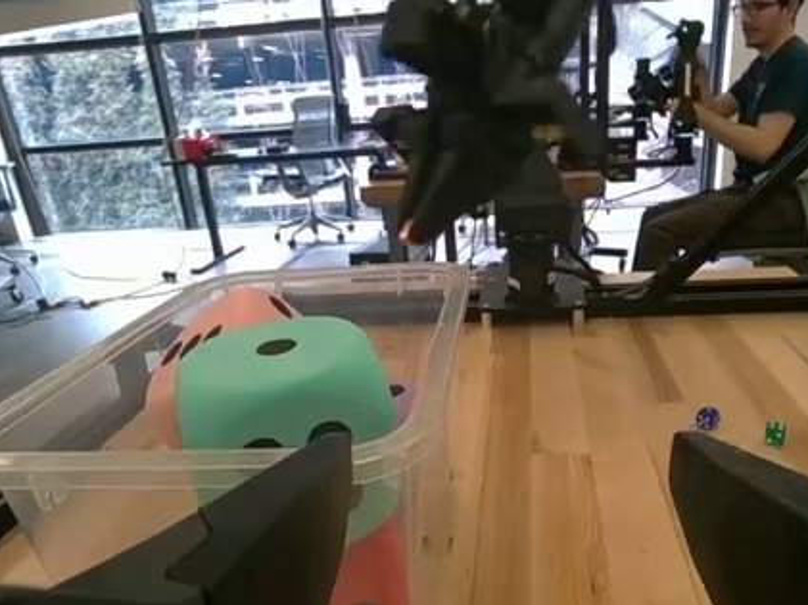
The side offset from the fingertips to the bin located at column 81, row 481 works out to 0.141m left.
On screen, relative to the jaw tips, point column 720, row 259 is higher.
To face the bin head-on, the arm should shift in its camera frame down.
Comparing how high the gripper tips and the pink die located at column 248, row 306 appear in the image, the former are lower.
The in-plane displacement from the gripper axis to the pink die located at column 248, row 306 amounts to 0.120m left and 0.031m down.
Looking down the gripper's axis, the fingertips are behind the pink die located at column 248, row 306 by 0.209m.
